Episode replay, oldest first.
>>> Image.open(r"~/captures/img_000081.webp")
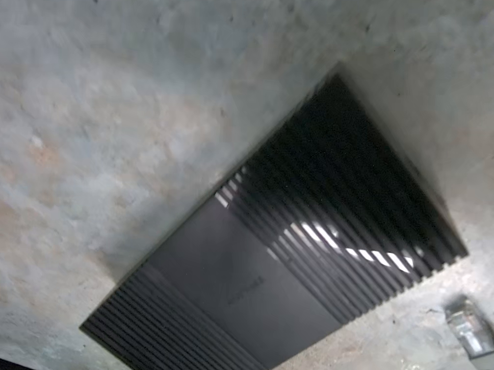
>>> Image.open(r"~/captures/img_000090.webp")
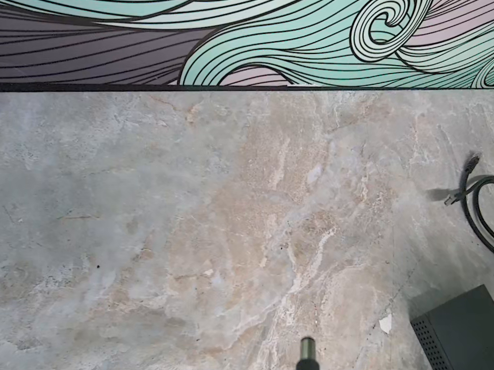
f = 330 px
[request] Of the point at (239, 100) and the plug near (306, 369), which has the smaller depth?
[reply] The plug near (306, 369).
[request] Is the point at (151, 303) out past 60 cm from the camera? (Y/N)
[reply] N.
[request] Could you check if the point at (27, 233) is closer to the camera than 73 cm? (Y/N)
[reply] Y.
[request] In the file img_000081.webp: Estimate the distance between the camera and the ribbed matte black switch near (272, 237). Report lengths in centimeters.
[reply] Approximately 11.1 cm.
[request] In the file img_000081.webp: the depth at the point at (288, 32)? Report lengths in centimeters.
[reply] Approximately 11.2 cm.
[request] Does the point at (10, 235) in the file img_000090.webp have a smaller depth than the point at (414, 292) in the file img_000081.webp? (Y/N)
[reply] N.
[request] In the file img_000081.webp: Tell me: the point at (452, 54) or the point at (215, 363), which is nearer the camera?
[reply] The point at (452, 54).
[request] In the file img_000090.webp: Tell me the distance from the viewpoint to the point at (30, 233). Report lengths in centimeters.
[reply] Approximately 31.1 cm.
